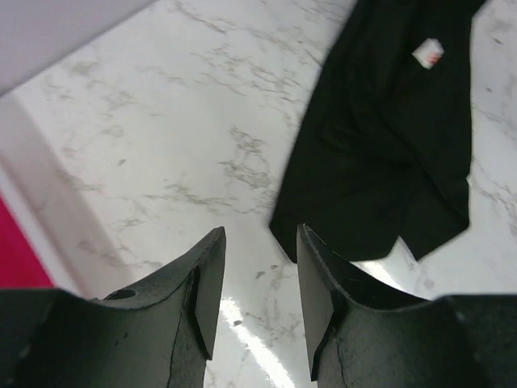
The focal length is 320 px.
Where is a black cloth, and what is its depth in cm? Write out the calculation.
Location: (377, 170)
Edge pixels: (302, 124), (471, 136)
Apparent size = sqrt((471 - 302)**2 + (136 - 124)**2) = 169 px
Actual size ~ 23.2 cm
Distance = focal length * actual size / apparent size = 320 * 23.2 / 169 = 43.9 cm
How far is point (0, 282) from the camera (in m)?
0.359
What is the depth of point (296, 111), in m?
0.429
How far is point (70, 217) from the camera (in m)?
0.394
